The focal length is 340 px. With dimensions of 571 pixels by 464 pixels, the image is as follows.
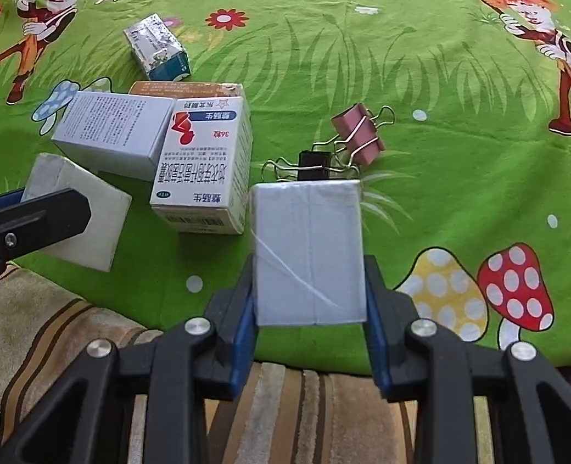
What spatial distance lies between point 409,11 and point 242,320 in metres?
0.297

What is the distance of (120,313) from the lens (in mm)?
178

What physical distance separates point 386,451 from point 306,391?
4.4cm

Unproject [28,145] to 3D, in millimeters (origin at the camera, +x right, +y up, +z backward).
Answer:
(-223, 61, -221)

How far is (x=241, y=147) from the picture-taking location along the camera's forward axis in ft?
0.577

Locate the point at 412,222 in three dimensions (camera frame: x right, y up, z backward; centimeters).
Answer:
(7.2, 0.4, -18.3)

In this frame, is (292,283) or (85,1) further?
(85,1)

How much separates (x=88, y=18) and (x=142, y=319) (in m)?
0.335

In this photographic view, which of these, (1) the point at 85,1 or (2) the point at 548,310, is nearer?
(2) the point at 548,310

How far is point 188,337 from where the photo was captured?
0.080 meters

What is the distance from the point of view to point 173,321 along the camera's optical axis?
17.6 centimetres

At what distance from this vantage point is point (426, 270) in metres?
0.173

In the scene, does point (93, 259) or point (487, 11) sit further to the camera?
point (487, 11)

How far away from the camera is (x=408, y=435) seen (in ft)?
0.382

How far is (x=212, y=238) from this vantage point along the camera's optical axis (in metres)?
0.189

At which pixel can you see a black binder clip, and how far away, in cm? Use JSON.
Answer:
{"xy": [313, 166], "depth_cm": 17.6}

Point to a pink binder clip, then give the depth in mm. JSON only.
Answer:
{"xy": [358, 135], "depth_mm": 180}

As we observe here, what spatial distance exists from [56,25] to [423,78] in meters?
0.417

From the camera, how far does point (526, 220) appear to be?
6.92 inches
